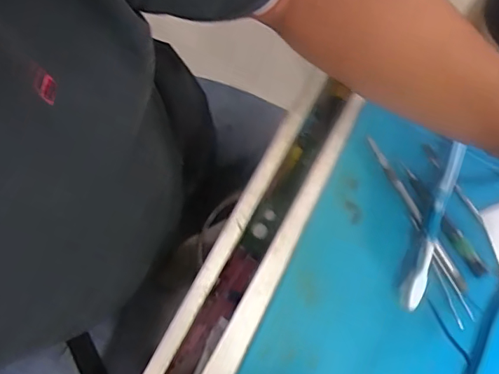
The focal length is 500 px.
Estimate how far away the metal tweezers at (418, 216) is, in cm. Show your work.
Edge pixels: (370, 136), (457, 292)
Physical span across the line of sight ≈ 16.2 cm
Span in pixels = √((457 - 370)² + (292 - 136)²) = 179 px
Distance from the camera = focal length · physical span / span in pixels = 500 · 16.2 / 179 = 45.3 cm
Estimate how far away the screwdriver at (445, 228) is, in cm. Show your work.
Edge pixels: (404, 169), (483, 275)
Physical span across the line of sight ≈ 12.1 cm
Span in pixels = √((483 - 404)² + (275 - 169)²) = 132 px
Distance from the camera = focal length · physical span / span in pixels = 500 · 12.1 / 132 = 45.8 cm
